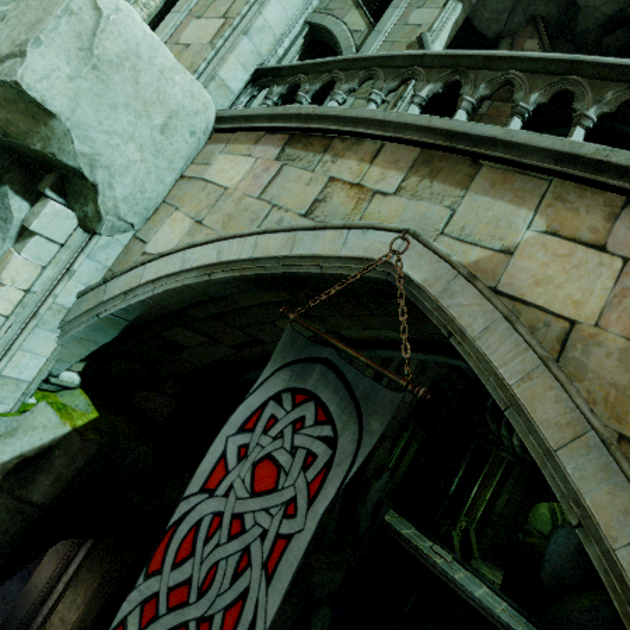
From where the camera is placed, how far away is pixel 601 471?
2.91 m

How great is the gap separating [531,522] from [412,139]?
4295cm

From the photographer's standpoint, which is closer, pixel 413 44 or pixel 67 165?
pixel 67 165

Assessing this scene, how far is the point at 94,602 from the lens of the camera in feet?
33.7

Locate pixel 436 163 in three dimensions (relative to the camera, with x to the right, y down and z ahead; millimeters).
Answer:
(1348, -1683, 4677)

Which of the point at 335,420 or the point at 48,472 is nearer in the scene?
the point at 335,420

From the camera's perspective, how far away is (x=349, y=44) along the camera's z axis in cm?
1247

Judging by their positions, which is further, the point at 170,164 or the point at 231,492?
the point at 170,164

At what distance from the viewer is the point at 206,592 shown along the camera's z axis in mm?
4307

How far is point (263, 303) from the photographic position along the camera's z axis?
22.5ft

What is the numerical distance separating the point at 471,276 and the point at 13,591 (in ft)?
45.8

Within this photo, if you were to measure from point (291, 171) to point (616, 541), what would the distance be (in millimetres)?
5076

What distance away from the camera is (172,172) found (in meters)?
7.01

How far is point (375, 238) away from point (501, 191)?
134 centimetres

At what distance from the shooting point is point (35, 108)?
5.58 metres

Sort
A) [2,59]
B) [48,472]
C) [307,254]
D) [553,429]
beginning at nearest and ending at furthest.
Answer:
[553,429] → [307,254] → [2,59] → [48,472]

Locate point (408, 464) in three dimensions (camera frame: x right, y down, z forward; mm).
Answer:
(4360, 6663, 20740)

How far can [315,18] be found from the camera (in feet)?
45.7

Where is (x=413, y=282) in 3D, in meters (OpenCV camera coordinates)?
(0.97, -0.33, 4.23)

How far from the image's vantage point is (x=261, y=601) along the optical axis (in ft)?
12.7

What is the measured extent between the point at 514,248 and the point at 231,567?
3742mm

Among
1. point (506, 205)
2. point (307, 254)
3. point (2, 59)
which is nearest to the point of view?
point (506, 205)

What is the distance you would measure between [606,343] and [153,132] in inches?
242
